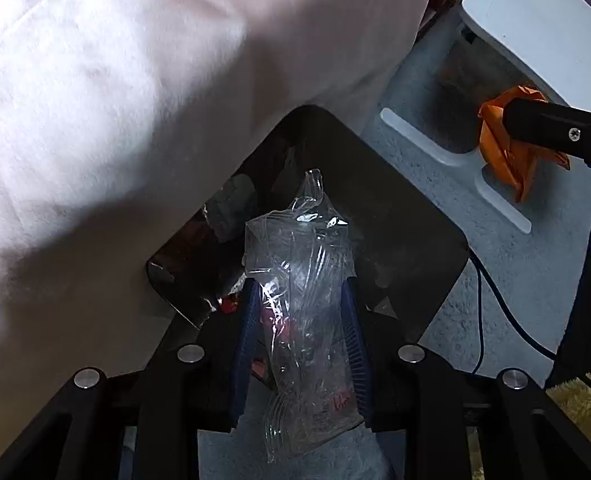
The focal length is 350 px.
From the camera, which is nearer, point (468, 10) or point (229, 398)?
point (229, 398)

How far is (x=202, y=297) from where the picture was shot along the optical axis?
224 millimetres

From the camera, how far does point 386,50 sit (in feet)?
0.729

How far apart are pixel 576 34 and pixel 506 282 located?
0.475 metres

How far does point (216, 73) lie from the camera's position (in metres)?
0.100

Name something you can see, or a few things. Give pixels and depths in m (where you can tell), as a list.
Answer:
- dark bin (392, 197): 0.271 m
- crumpled clear bag (301, 288)
- pink cloth (104, 91): 0.085 m

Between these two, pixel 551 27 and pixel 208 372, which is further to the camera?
pixel 551 27

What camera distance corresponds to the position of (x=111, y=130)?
0.278ft

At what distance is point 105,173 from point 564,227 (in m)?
0.782

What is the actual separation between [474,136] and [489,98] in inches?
3.17

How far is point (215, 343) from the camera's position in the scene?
0.281 feet

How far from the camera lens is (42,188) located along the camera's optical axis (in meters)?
0.076

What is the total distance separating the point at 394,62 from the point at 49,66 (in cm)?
25.6

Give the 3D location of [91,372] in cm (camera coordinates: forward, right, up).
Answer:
(6.9, -4.9, -3.3)

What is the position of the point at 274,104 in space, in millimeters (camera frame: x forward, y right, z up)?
(164, -11, 67)

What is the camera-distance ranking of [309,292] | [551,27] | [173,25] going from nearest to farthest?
[173,25] < [309,292] < [551,27]

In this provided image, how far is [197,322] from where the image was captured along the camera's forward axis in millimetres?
219

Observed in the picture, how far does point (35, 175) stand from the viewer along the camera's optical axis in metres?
0.076
